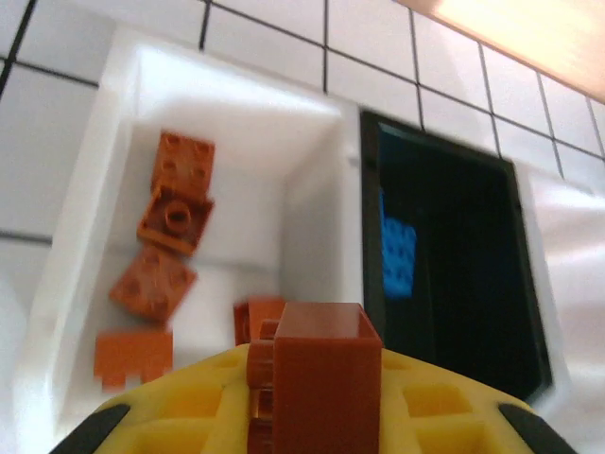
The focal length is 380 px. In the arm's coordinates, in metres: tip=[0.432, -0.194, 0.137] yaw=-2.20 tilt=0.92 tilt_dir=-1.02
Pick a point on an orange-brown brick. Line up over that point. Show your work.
Orange-brown brick: pixel (321, 364)
Spot straight below the gripper: (201, 368)
Error right in the picture ≈ -0.012 m (measured in the arm's xy plane; from this camera angle, the point appears right of the landing spot)
Error up in the picture ≈ 0.000 m
Picture right, in the arm's axes = (cos(yaw), sin(yaw)) = (cos(-2.20), sin(-2.20)) = (-0.589, -0.808)
Picture up, in the arm's axes = (-sin(yaw), cos(yaw)) = (0.808, -0.589)
Move = error right × picture right + error up × picture up = -0.012 × (-0.589, -0.808) + 0.000 × (0.808, -0.589) = (0.007, 0.010) m
Target = tip + move = (0.432, -0.194) + (0.007, 0.010) = (0.439, -0.184) m
Length of the move = √(0.007² + 0.010²) = 0.012 m
Already lined up (within 0.02 m)? 0.012 < 0.02, so yes
